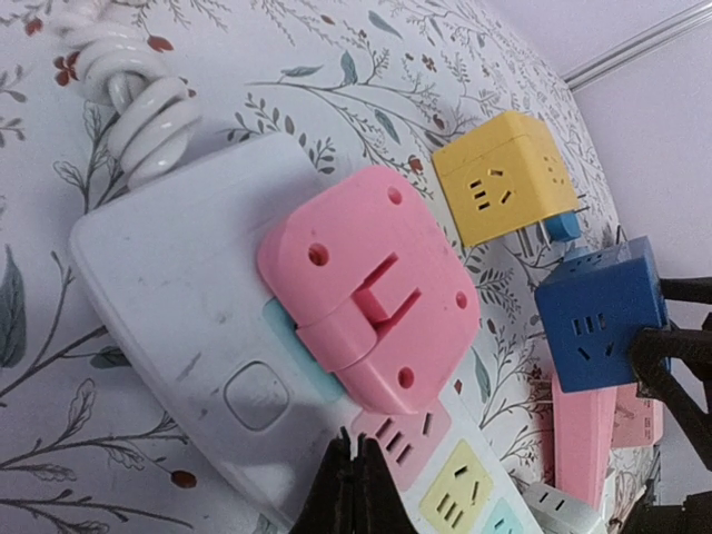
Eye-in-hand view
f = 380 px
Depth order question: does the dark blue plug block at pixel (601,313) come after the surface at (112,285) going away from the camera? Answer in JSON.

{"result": true}

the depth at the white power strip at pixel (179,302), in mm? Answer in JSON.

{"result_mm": 83}

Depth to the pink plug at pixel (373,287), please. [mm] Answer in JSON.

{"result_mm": 98}

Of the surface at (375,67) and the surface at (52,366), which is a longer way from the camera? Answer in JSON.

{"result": "surface at (375,67)"}

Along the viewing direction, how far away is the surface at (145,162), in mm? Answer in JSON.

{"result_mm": 88}

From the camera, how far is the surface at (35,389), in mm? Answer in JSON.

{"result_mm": 76}

